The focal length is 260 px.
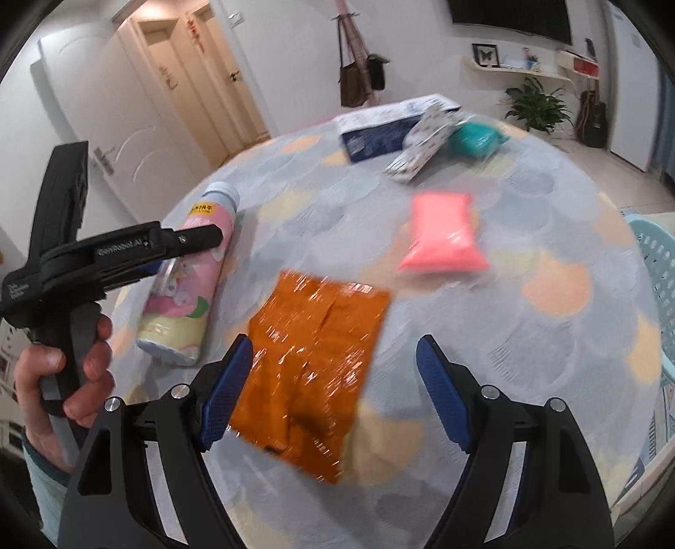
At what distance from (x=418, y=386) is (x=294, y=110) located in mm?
1768

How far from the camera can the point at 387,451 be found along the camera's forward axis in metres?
0.101

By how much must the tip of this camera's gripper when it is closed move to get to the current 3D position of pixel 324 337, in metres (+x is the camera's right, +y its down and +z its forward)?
(-0.008, -0.002, 0.012)

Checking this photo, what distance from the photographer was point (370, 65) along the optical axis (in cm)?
100.9

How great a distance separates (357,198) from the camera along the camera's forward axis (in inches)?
8.43

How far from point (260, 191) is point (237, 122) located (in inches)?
122.82

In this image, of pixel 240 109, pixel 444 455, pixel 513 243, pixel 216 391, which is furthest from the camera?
pixel 240 109

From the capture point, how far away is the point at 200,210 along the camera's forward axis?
19.5 centimetres

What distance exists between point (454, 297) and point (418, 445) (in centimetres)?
8.3

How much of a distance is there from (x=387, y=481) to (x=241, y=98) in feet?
11.378

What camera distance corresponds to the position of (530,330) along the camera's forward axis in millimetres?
111

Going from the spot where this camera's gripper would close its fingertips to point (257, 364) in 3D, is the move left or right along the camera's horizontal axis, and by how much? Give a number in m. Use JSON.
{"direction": "left", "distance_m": 0.047}

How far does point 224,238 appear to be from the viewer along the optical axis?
0.198m

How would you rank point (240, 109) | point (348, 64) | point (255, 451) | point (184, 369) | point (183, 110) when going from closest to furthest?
point (255, 451) → point (184, 369) → point (348, 64) → point (183, 110) → point (240, 109)

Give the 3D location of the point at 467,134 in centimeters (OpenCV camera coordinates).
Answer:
(11.6, -12.6, 18.7)

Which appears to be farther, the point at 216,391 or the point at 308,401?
the point at 308,401

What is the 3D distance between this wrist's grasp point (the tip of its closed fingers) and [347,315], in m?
0.023

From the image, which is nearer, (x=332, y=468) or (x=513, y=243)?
(x=332, y=468)

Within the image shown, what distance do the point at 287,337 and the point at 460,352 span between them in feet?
0.316

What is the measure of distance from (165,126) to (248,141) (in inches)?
60.11

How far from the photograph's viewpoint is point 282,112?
1444 mm

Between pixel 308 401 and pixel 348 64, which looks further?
pixel 348 64

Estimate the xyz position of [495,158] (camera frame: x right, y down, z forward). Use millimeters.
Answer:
(151, -111, 196)

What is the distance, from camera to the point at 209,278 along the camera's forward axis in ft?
0.575

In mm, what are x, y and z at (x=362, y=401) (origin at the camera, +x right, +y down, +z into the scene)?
(12, 64, 120)

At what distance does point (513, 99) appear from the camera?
1143mm

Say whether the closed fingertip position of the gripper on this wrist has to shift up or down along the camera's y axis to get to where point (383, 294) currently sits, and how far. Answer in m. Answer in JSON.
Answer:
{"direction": "up", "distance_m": 0.025}
